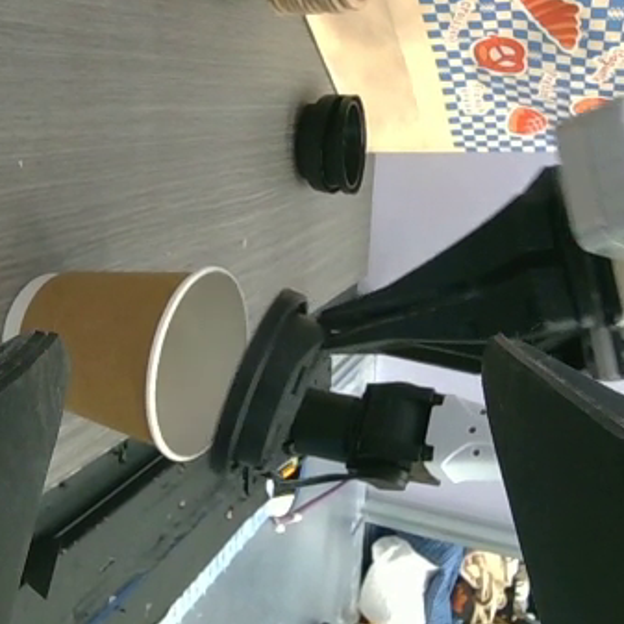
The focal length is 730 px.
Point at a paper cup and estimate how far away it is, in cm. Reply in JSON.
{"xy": [152, 343], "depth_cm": 29.3}
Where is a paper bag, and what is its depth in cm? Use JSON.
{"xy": [511, 15], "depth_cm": 56.7}
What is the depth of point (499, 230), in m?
0.271
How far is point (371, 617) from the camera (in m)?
1.020
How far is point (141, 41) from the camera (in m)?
0.414
